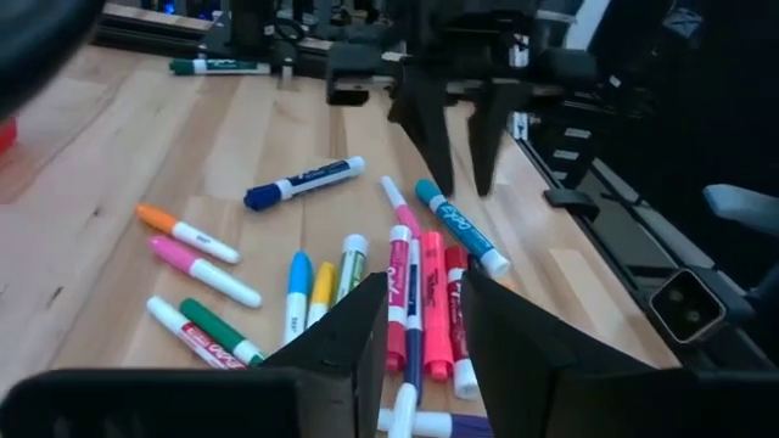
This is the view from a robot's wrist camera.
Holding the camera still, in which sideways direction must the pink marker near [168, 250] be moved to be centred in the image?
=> right
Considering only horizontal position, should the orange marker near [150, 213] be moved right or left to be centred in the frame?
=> right
